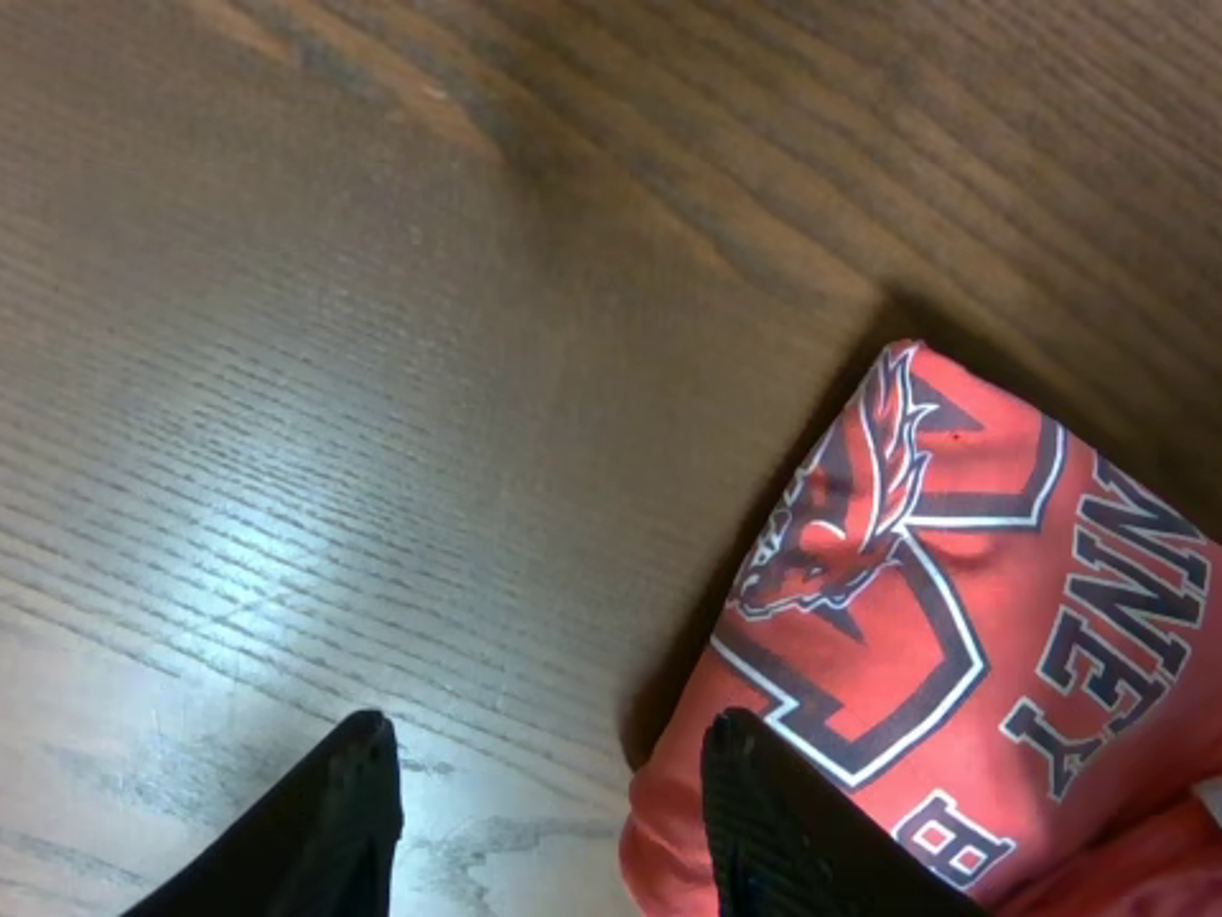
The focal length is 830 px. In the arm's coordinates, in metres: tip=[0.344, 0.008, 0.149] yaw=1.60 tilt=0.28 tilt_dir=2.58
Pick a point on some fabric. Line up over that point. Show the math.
Fabric: pixel (1019, 658)
Spot straight below the gripper: (468, 452)
Offset right in the picture ≈ 0.149 m
Offset up in the picture ≈ -0.050 m
Picture right, in the arm's axes = (cos(yaw), sin(yaw)) = (cos(1.60), sin(1.60)) = (-0.029, 1.000)
Picture up, in the arm's axes = (-sin(yaw), cos(yaw)) = (-1.000, -0.029)
Move = offset right × picture right + offset up × picture up = 0.149 × (-0.029, 1.000) + (-0.050) × (-1.000, -0.029) = (0.046, 0.150) m
New position = tip + move = (0.344, 0.008) + (0.046, 0.150) = (0.390, 0.158) m
Distance to move = √(0.046² + 0.150²) = 0.157 m
Lined up already (within 0.02 m)? 0.157 ≥ 0.02, so no
